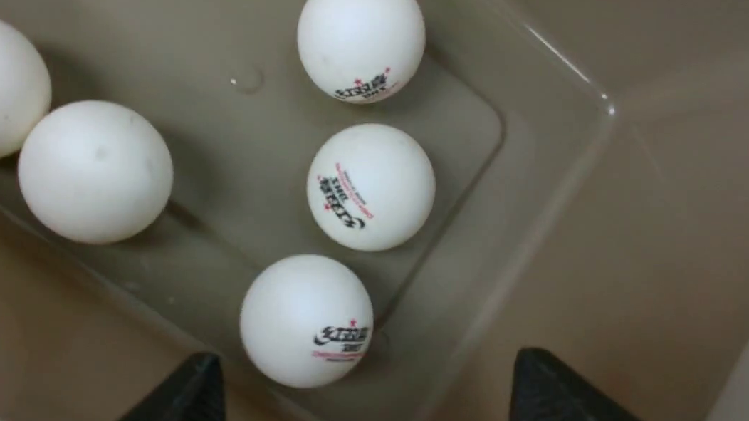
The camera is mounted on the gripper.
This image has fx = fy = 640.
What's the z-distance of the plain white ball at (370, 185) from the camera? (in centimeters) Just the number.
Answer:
17.8
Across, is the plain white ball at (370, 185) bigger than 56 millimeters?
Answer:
no
